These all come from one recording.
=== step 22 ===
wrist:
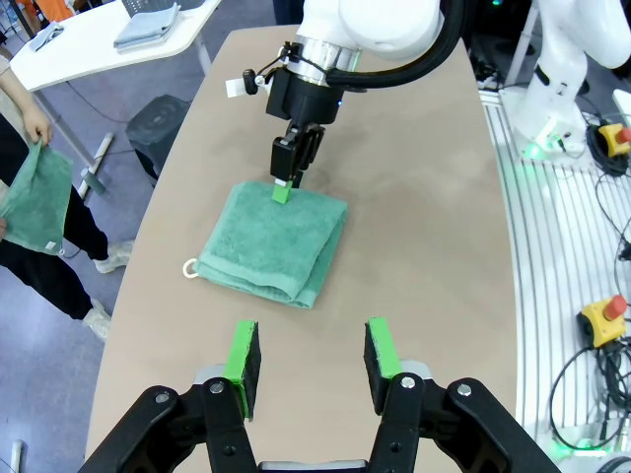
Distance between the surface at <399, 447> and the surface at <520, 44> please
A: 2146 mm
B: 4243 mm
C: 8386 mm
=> A
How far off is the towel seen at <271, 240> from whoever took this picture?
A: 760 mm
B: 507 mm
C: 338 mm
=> B
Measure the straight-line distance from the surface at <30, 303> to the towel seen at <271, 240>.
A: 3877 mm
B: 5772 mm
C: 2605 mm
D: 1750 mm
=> D
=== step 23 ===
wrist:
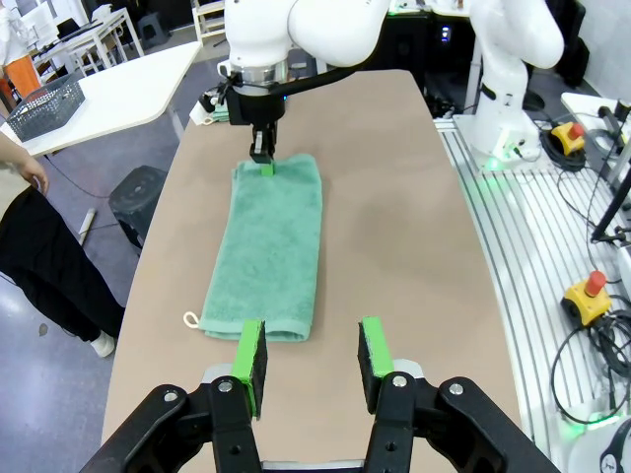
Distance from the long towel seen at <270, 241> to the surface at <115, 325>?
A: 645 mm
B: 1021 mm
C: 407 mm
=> B
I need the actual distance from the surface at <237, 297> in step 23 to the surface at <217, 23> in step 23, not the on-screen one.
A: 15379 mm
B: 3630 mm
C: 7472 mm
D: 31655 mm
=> B
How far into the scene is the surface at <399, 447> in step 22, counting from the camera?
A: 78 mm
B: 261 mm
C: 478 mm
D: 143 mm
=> A
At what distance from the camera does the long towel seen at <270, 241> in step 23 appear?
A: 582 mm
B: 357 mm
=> A
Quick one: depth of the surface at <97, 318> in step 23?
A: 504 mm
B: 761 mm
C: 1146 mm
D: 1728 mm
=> C
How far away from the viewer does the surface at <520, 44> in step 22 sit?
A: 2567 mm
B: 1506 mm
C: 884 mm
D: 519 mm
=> B
